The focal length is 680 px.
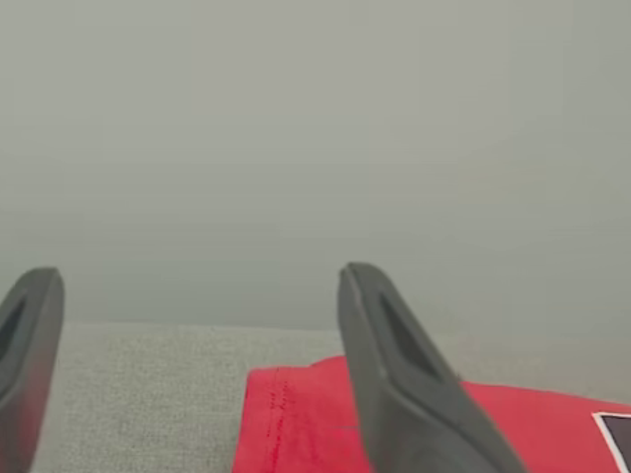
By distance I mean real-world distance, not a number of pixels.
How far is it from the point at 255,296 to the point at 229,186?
13.2 centimetres

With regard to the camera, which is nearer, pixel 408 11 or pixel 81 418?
pixel 81 418

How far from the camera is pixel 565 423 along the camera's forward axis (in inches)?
12.54

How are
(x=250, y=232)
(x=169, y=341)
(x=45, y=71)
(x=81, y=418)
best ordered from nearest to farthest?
(x=81, y=418) < (x=169, y=341) < (x=45, y=71) < (x=250, y=232)

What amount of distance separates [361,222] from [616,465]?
1.342 ft

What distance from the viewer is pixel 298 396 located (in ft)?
0.98

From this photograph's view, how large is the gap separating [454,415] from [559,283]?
0.71m

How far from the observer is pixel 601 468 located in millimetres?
301

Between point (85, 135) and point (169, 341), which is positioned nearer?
point (169, 341)

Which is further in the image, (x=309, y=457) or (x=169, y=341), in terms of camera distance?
(x=169, y=341)

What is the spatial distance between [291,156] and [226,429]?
34.4 centimetres

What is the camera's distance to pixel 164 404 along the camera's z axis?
0.36 m

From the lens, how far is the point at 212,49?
1.904ft

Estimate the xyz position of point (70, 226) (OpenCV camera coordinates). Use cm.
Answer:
(-24.4, -0.8, 66.0)

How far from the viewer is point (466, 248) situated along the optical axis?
0.72 m

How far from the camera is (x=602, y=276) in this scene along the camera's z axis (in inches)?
29.72

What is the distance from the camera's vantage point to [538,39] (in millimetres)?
611

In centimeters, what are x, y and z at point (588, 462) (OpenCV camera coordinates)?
(10.6, 8.9, 30.4)

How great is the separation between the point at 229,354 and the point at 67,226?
13.02 inches

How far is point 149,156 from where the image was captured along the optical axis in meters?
0.63

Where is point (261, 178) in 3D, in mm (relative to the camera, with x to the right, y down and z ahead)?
(-52, -55, 653)

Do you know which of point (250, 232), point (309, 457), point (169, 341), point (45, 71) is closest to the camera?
point (309, 457)

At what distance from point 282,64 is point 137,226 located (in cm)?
21.6
